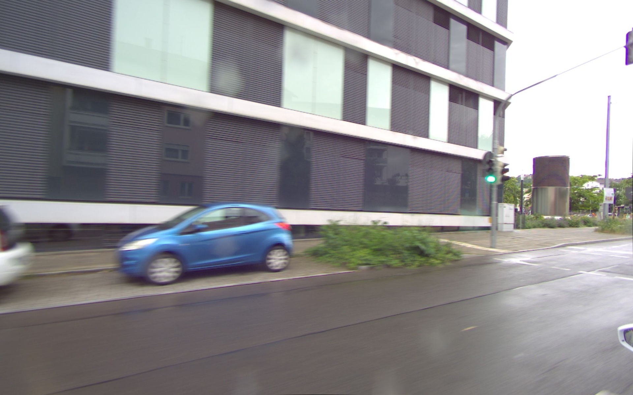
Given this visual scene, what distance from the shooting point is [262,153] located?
1186 centimetres

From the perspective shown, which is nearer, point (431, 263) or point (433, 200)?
point (431, 263)

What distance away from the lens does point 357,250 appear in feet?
26.9

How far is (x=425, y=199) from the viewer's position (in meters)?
16.3

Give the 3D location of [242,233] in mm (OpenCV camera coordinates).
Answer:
(-1588, 674, 6748)

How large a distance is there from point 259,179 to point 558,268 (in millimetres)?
9225

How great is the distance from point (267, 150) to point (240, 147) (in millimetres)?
1011

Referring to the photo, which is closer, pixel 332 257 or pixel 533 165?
pixel 332 257

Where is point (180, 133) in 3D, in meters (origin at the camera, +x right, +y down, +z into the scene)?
(-4.43, -2.06, 10.40)

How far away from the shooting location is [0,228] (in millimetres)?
4822

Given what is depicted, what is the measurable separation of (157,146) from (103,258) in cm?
380

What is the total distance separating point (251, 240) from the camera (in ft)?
22.5

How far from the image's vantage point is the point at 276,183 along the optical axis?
12.1m

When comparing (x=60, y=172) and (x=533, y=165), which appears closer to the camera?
(x=60, y=172)

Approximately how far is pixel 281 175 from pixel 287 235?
513 centimetres

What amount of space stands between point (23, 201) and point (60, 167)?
1150mm

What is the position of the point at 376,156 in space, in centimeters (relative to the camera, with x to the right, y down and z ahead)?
(261, -188, 1460)

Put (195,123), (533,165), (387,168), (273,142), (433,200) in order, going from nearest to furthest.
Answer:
1. (195,123)
2. (273,142)
3. (387,168)
4. (433,200)
5. (533,165)

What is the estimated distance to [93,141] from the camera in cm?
915

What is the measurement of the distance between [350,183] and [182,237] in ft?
28.9

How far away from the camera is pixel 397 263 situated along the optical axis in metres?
8.17

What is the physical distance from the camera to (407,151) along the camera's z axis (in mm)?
15540

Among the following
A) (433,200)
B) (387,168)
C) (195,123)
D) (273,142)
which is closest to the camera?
(195,123)
